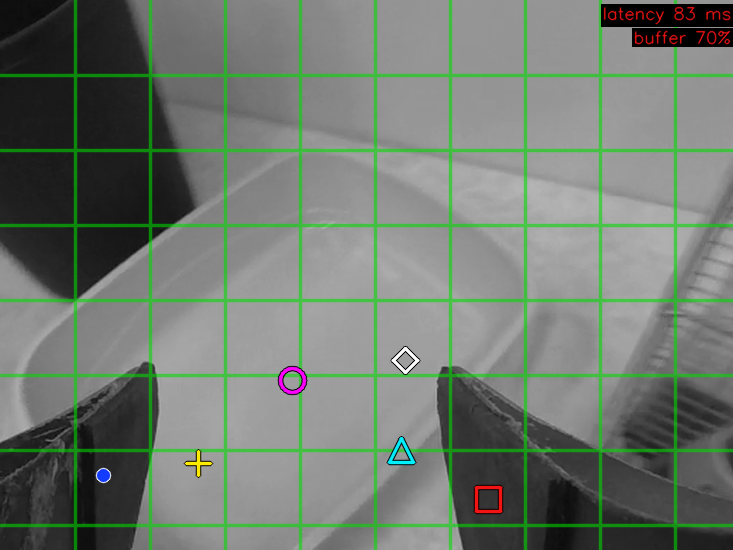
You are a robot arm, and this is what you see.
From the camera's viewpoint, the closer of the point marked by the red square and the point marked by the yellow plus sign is the point marked by the red square.
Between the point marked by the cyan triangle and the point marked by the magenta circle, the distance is 15.3 centimeters.
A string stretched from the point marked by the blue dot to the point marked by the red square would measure 6.8 centimeters.
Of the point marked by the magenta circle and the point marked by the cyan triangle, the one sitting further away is the point marked by the magenta circle.
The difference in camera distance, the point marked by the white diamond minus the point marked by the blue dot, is 40.2 centimeters.
